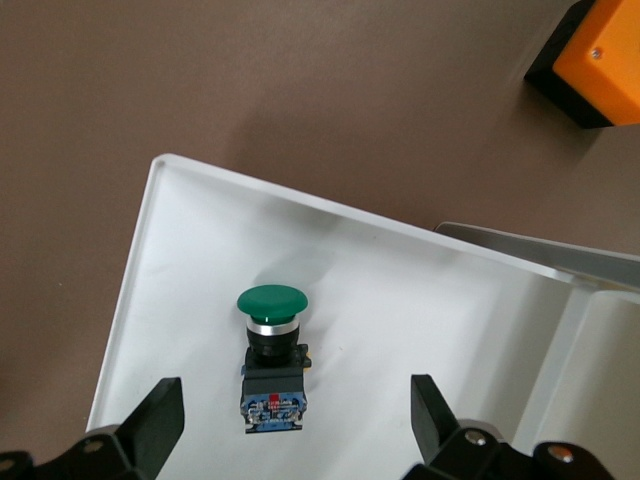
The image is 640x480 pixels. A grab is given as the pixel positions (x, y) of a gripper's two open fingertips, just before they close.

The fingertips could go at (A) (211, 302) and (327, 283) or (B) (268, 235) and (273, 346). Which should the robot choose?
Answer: A

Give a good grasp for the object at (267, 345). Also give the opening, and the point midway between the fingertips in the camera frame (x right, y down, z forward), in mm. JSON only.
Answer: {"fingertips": [[221, 350], [322, 342]], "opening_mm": 62, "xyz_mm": [-30, 64, 236]}

